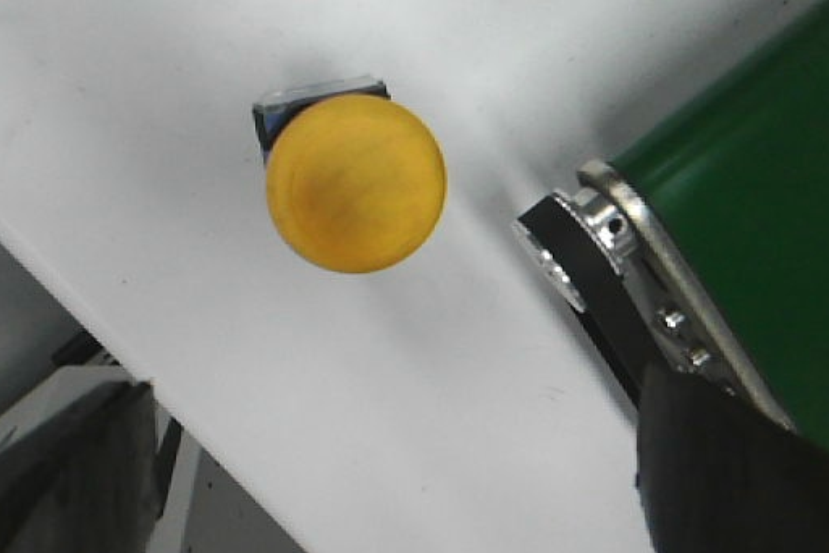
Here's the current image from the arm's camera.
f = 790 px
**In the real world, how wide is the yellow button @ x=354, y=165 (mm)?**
37

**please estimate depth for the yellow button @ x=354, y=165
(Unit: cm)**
16.3

